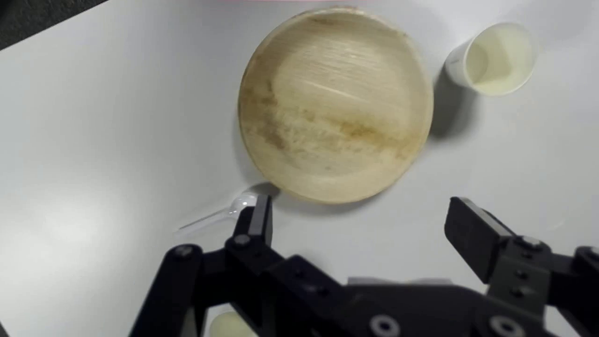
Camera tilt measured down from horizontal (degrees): 75°
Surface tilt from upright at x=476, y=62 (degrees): 88°
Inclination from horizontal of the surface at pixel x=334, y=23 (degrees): 38°
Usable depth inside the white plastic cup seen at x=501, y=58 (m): 0.08 m
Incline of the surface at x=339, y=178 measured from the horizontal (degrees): 22°
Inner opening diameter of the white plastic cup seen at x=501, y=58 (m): 0.07 m
